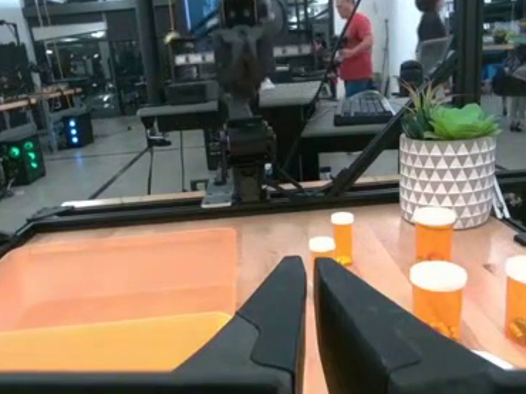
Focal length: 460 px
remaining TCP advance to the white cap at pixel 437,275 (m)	0.238
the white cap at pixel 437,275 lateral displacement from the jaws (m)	right: 0.128
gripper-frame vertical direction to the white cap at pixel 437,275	down
